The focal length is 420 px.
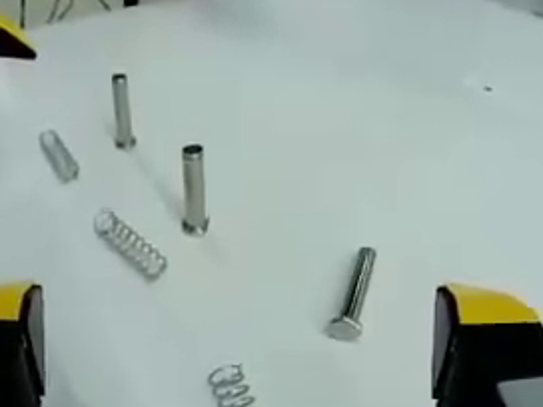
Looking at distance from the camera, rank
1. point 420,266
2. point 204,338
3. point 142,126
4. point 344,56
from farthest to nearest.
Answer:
point 344,56, point 142,126, point 420,266, point 204,338

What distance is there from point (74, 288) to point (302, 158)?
18.8 centimetres

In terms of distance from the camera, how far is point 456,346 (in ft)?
0.241

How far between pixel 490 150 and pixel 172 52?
1.191ft

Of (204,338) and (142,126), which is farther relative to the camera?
(142,126)

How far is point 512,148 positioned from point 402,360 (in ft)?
0.841

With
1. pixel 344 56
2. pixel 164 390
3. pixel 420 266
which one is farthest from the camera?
pixel 344 56

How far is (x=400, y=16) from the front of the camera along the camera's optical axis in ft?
2.147

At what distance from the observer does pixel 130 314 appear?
20.5cm

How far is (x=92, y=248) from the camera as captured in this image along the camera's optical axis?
0.234m

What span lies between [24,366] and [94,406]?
120 millimetres

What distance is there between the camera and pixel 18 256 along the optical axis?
0.722 ft

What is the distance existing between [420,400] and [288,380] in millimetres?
64

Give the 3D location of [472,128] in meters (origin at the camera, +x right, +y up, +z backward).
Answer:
(0.197, 0.063, -0.376)

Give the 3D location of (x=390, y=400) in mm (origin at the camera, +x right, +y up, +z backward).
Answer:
(56, -94, -179)

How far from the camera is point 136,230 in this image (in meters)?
0.249

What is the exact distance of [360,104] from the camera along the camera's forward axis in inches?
15.60

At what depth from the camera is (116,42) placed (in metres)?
0.480

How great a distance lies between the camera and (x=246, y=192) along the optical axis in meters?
0.285

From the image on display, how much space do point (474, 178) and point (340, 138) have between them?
117 millimetres

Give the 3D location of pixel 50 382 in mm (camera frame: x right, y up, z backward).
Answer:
(-98, -90, -168)

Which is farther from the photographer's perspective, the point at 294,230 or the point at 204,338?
the point at 294,230

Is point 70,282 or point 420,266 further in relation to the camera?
point 420,266
